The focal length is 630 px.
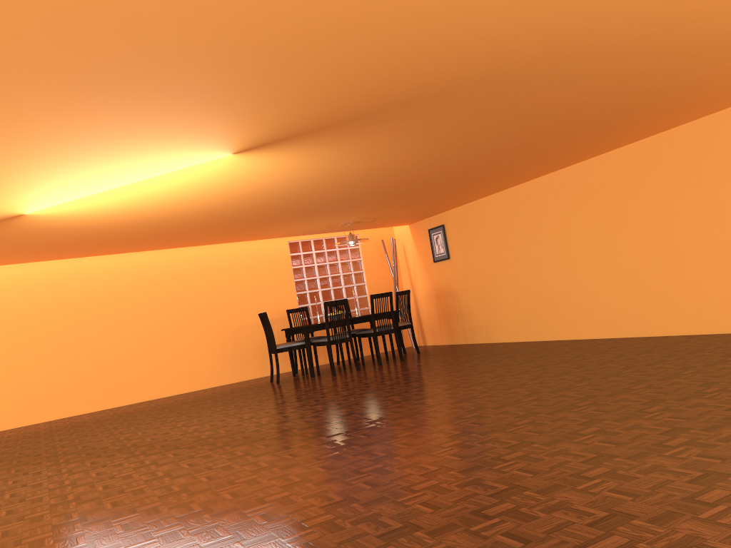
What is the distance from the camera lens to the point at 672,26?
9.51 ft

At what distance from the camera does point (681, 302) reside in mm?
5340

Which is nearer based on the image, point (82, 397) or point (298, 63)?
point (298, 63)

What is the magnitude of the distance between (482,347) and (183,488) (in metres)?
4.85

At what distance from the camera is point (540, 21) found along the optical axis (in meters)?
2.60

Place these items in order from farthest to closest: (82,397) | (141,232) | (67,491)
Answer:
(82,397) → (141,232) → (67,491)

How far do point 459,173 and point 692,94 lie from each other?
1999 millimetres

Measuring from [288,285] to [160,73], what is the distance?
6035mm

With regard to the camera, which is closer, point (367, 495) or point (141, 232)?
point (367, 495)

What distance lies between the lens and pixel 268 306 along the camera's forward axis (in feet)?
27.2

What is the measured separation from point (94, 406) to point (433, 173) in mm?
4708

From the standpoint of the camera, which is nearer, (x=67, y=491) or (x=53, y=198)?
(x=67, y=491)

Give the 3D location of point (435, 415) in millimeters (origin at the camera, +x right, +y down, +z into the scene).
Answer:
(396, 806, 3601)

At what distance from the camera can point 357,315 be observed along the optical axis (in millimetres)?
7643

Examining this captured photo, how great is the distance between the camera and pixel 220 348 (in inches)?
312

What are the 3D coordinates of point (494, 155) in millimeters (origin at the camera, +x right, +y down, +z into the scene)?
(1041, -960, 5113)

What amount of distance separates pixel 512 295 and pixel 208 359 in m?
3.76

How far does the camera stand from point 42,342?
7.04m

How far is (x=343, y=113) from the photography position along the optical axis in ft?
11.1

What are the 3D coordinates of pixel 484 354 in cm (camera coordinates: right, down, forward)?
(120, 82, 641)

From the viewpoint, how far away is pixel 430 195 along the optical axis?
260 inches

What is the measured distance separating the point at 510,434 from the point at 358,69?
1769 mm

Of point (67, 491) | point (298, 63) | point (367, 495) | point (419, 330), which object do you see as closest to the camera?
point (367, 495)
